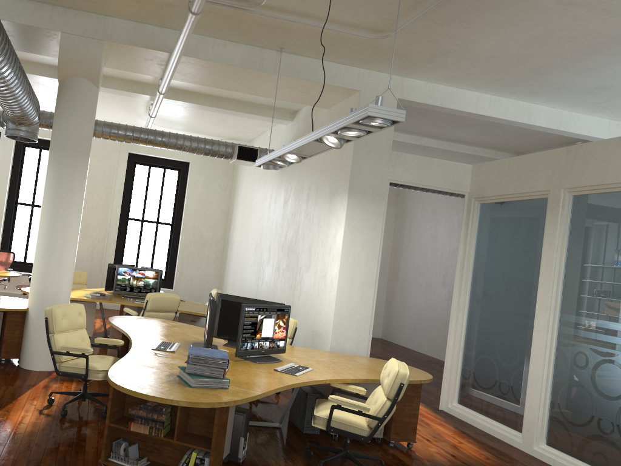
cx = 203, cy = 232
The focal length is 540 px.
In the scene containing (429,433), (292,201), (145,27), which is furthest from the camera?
(292,201)

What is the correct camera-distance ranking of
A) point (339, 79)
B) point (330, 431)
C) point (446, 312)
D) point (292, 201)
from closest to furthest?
point (330, 431) → point (339, 79) → point (292, 201) → point (446, 312)

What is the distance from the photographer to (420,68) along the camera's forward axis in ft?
22.7

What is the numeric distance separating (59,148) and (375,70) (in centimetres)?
428

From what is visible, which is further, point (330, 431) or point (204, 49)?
point (204, 49)

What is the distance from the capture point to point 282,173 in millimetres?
10012

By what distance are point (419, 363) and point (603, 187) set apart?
6545 millimetres

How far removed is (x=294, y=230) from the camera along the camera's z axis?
8.97m

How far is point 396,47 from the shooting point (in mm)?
6380

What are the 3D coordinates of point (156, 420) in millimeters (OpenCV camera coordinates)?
(-339, 1351, 3883)

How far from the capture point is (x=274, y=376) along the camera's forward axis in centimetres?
470

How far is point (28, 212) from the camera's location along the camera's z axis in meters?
19.3

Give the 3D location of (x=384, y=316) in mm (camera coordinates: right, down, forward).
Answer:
(4949, 2278, 14695)

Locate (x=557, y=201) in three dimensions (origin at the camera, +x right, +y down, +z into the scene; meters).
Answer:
(3.94, -0.35, 5.99)

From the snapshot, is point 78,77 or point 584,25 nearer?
point 584,25

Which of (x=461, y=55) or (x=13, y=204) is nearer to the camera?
(x=461, y=55)

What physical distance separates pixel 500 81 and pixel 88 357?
618 centimetres

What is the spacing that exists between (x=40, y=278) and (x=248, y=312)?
2.91 metres

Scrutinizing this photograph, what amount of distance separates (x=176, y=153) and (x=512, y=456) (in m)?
9.94

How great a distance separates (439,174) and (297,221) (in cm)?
234

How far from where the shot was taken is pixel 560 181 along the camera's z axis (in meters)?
5.99

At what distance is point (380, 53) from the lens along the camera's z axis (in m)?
6.63

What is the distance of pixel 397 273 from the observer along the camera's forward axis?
564 inches
